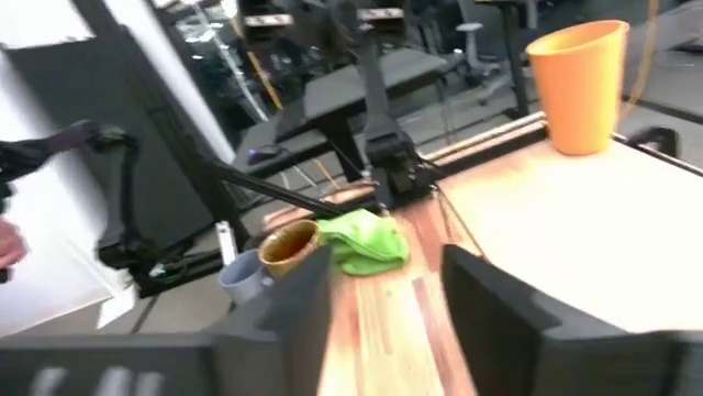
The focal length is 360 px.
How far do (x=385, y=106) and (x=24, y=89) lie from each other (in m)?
3.026

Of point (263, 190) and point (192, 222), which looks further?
point (192, 222)

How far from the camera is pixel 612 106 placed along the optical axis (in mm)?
380

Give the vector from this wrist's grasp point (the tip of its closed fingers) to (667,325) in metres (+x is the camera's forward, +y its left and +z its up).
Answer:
(0.115, -0.184, -0.061)

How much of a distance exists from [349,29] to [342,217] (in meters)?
0.424

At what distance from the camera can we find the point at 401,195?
762 millimetres

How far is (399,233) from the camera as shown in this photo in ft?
2.258

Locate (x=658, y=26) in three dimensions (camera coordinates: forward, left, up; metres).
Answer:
(3.819, -3.213, 1.840)

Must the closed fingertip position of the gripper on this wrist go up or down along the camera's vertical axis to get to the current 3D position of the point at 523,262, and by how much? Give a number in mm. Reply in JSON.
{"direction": "down", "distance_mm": 37}

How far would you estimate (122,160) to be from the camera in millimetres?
824

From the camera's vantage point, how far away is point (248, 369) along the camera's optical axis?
0.143 feet

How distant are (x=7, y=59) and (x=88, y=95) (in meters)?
0.455

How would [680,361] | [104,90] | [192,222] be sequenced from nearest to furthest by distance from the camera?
[680,361] < [104,90] < [192,222]

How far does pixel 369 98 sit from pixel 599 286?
547 millimetres

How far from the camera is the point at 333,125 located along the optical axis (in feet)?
4.066

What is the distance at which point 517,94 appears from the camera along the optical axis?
9.395ft

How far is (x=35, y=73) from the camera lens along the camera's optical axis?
8.249 ft

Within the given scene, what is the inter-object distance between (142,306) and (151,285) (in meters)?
2.636

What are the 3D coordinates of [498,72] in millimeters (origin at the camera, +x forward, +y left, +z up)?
(3512, -1365, 1241)

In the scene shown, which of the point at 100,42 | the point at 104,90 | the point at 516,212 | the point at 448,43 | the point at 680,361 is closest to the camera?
the point at 680,361

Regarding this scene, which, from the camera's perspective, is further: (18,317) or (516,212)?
(18,317)

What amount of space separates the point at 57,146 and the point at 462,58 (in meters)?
3.569

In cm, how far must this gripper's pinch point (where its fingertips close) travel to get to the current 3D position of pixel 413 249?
53.6

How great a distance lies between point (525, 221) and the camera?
1.156 ft

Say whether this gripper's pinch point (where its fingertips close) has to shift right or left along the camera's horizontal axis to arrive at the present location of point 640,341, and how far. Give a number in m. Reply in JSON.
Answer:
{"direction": "right", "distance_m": 0.022}

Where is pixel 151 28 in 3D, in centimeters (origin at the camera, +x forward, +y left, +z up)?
(347.8, 204.5, 166.7)

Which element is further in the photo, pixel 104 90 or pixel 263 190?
pixel 104 90
